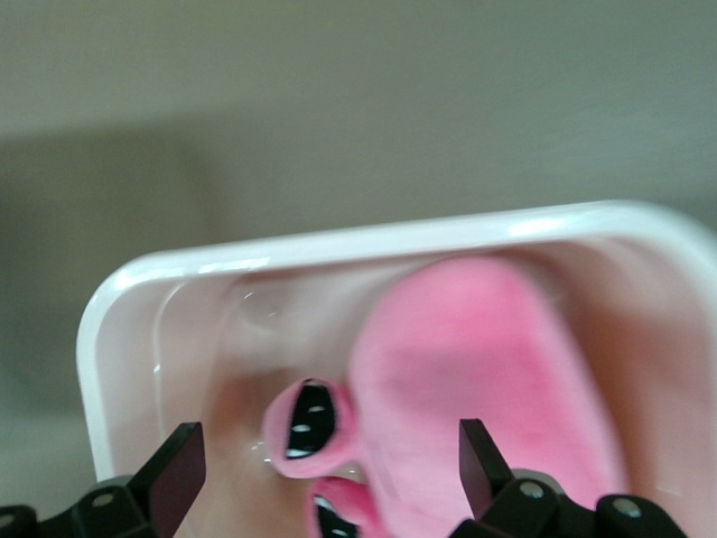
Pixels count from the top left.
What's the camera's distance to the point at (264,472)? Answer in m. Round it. about 0.37m
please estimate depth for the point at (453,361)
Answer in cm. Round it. about 27cm
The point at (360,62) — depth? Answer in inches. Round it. about 13in
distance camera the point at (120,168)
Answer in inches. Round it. about 15in
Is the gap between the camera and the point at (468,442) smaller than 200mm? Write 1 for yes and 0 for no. 1
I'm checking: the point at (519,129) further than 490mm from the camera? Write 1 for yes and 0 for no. 0
